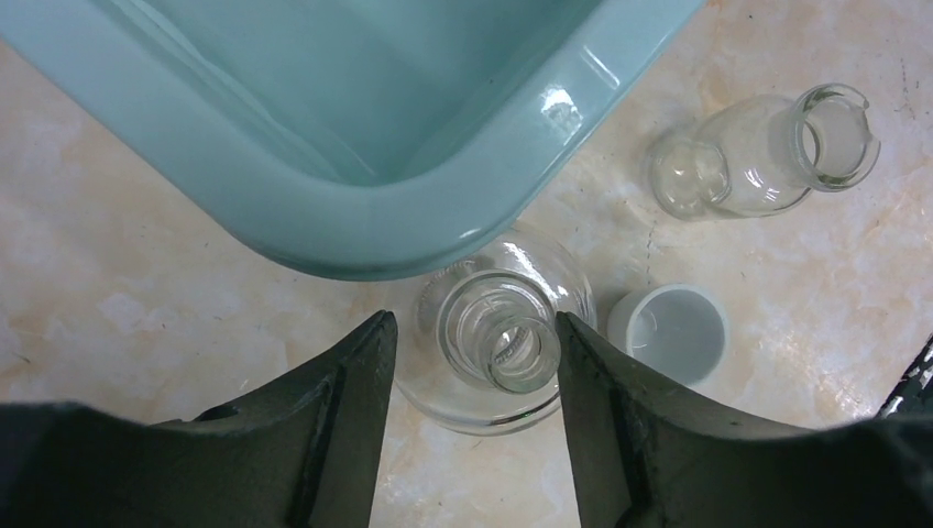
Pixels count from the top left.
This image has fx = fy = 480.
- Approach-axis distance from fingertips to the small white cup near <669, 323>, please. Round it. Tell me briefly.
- Estimated 3 cm.
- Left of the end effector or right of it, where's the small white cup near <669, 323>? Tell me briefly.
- From what I can see, right.
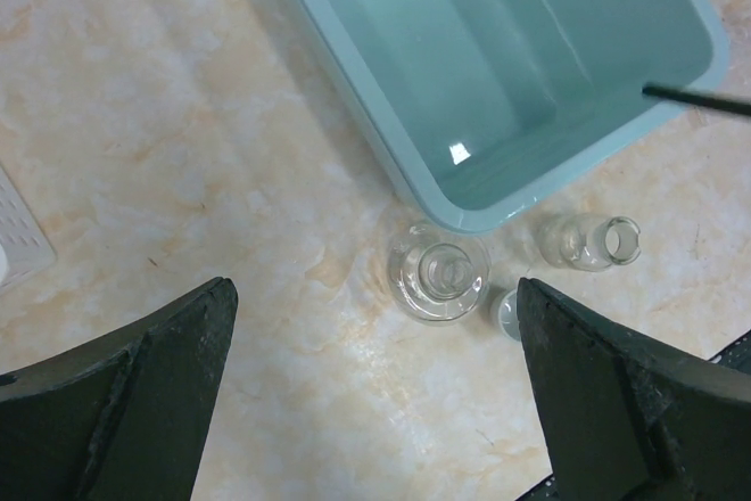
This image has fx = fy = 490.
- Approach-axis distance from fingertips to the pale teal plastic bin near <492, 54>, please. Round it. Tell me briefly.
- Estimated 30 cm.
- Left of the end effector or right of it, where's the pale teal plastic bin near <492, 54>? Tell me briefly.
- From what I can see, right.
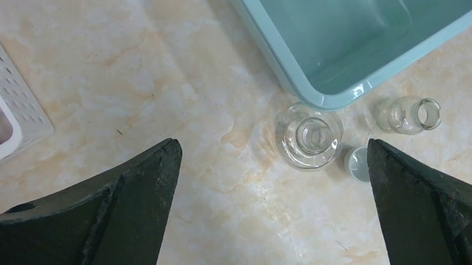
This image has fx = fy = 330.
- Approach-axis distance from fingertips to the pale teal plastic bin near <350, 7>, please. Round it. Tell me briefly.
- Estimated 29 cm.
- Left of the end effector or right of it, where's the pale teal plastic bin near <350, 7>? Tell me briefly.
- From what I can see, right.
